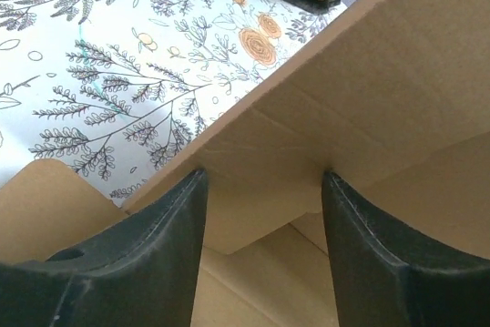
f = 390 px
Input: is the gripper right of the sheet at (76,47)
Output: Yes.
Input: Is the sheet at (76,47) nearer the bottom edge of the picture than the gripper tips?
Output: No.
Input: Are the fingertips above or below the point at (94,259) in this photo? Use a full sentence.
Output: The fingertips appear above the point at (94,259) in the photo.
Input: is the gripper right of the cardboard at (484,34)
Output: No.
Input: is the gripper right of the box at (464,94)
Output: No.
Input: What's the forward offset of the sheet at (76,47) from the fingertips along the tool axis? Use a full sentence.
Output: Ignoring sideways offset, the sheet at (76,47) is ahead of the fingertips along the gripper's pointing direction by 8.4 cm.
